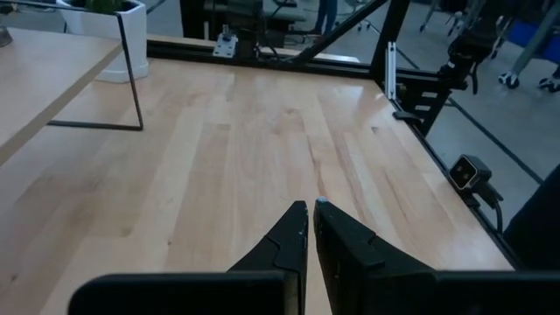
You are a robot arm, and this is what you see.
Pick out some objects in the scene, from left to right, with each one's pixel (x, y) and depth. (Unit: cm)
1. wooden shelf: [41, 72]; 28.5 cm
2. white plant pot: [134, 20]; 55.0 cm
3. black camera: [467, 171]; 44.3 cm

